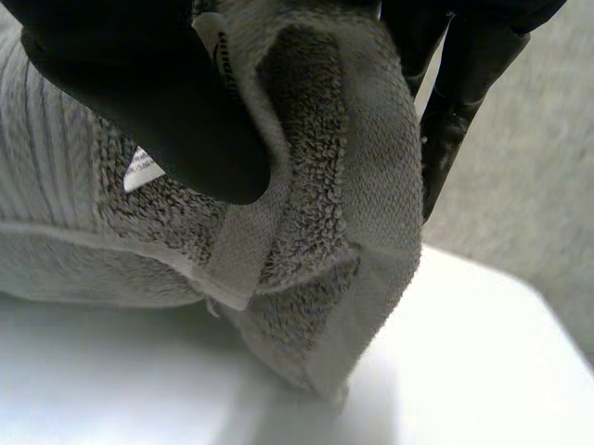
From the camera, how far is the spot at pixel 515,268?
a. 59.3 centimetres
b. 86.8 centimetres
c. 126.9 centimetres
a
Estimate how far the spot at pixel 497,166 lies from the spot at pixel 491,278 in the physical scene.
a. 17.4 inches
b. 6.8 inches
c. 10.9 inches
b
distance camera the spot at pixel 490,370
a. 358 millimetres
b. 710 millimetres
a
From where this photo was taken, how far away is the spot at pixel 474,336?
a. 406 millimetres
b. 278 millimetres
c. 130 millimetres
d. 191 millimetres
a
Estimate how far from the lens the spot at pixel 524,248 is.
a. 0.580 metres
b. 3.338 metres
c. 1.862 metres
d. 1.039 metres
a
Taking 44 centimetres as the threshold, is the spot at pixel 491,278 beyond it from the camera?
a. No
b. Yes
b
